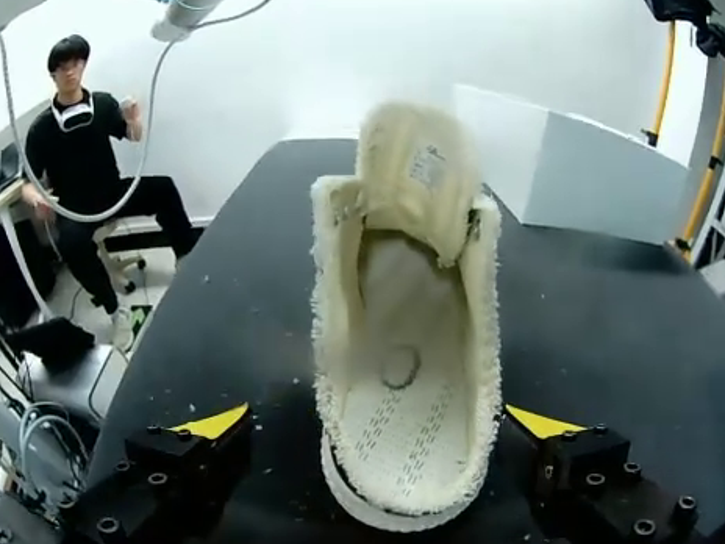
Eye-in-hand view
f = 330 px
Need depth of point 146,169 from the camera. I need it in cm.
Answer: 144.4 cm
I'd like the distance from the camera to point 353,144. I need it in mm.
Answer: 612 mm
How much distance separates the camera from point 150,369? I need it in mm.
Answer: 177 mm
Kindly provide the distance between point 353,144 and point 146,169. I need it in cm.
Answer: 145.5 cm
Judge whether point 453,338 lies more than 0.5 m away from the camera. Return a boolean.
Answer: false
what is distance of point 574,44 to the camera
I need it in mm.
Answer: 1034 mm
